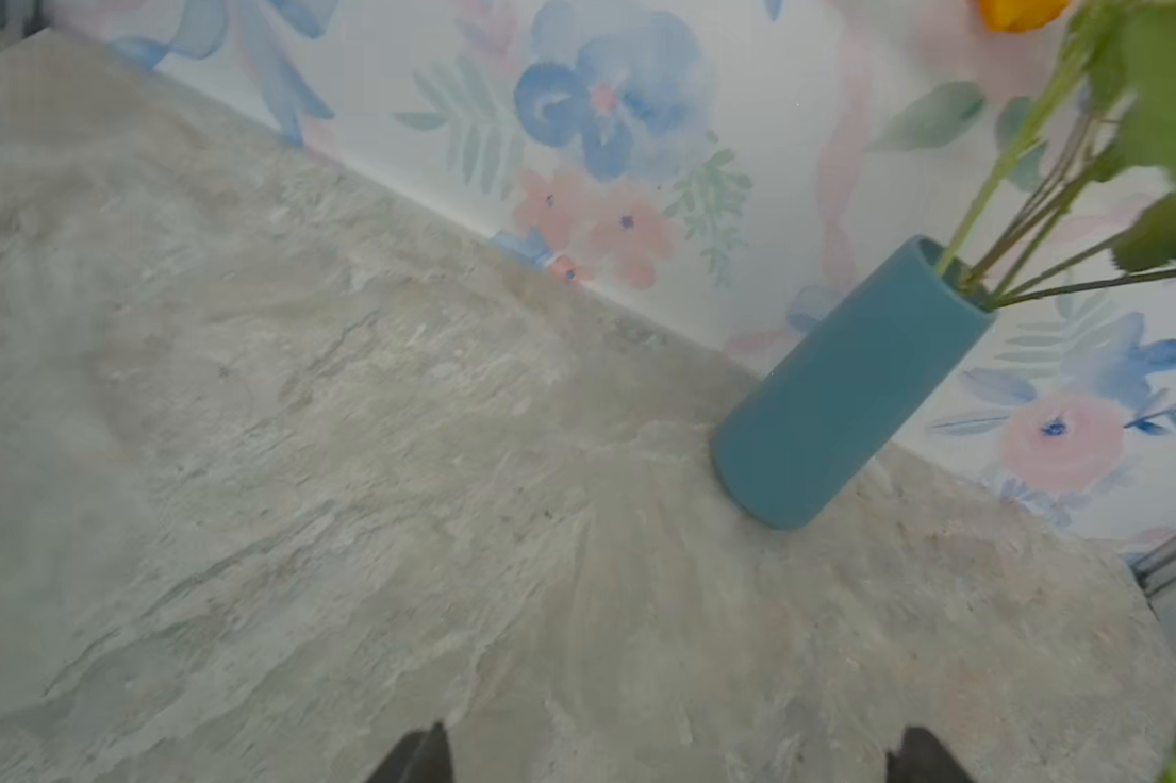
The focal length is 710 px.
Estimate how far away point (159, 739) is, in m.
0.278
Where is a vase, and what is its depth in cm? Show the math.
Location: (859, 375)
Edge pixels: (737, 502), (946, 282)
Span in pixels = sqrt((946 - 737)^2 + (502 - 282)^2) = 303 px
True span ≈ 20.9 cm
Distance from the camera = focal length * true span / span in pixels = 710 * 20.9 / 303 = 49.0 cm
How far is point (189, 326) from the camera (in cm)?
40.1
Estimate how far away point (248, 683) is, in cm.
30.5
